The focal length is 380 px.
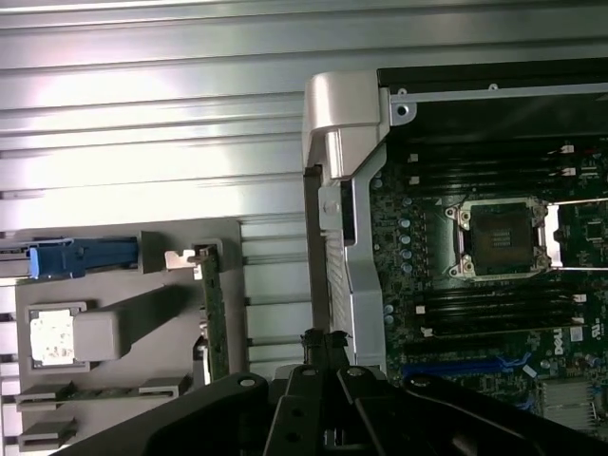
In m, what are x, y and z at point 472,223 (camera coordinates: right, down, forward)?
(0.158, -0.008, 0.346)

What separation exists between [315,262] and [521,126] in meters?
0.20

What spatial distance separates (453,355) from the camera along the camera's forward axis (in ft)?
1.14

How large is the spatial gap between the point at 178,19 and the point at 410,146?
0.26 meters

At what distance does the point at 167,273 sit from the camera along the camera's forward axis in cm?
36.0

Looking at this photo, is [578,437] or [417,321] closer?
[578,437]

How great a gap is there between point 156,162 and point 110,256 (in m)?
0.12

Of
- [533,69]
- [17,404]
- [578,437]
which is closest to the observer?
[578,437]

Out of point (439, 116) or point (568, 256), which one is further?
point (568, 256)

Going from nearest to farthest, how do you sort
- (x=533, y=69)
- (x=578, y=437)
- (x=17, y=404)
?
(x=578, y=437)
(x=533, y=69)
(x=17, y=404)

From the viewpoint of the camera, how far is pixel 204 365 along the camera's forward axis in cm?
28.2

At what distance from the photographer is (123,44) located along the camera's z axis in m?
0.37

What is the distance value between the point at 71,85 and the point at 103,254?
0.21 meters

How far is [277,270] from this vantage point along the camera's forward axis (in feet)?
1.20

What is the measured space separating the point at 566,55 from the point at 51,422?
24.20 inches

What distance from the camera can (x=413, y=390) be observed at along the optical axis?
0.10 metres

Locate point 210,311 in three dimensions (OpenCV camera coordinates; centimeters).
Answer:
(-7.1, 6.0, 28.6)

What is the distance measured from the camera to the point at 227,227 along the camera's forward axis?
36.1cm

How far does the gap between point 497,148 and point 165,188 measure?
0.32 meters

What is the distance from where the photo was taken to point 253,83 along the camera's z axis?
367 mm

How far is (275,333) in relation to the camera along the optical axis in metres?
0.37

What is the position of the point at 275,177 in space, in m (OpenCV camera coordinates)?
(-0.026, -0.054, 0.366)

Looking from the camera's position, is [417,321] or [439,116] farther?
[417,321]
